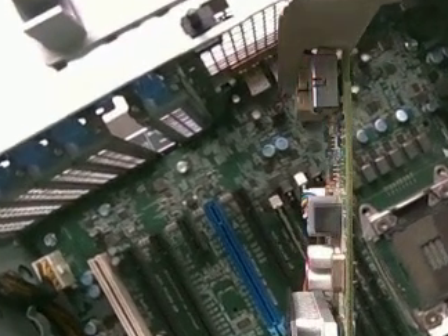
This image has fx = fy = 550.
(1) What distance separates the motherboard seen at (192,228) from the open processor socket seen at (428,249), in cm?
Solution: About 15.5 centimeters
(2) Can you tell how far the open processor socket seen at (428,249) is from the camera, in cm?
Solution: About 34.4 centimeters
(3) Need to know how much deeper the motherboard seen at (192,228) is than the surface at (188,107). (Unit: cm)
Solution: About 8.0 centimeters
(4) What depth would a depth sensor at the camera report for the surface at (27,174), in cm?
Solution: About 26.2 centimeters
(5) Along the viewing direction, how far away is the surface at (249,61), in cm?
Solution: About 33.6 centimeters
